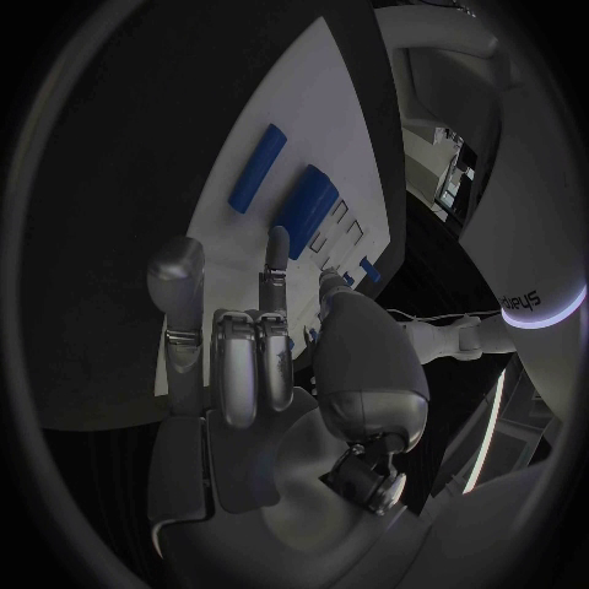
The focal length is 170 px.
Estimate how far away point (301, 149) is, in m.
0.111
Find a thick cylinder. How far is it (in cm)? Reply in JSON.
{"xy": [307, 209], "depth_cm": 11.6}
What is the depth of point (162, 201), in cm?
8.3
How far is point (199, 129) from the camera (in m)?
0.071
